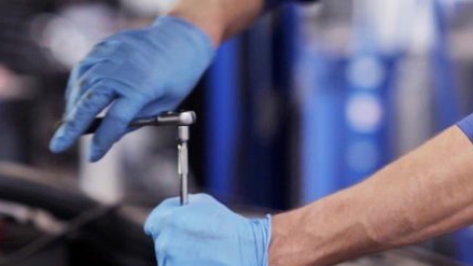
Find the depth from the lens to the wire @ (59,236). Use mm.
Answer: 1305 mm.
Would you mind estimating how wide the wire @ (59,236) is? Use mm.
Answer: 7 mm.
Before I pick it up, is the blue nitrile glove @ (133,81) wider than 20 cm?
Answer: No.
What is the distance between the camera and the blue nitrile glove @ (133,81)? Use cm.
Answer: 107.7 cm.
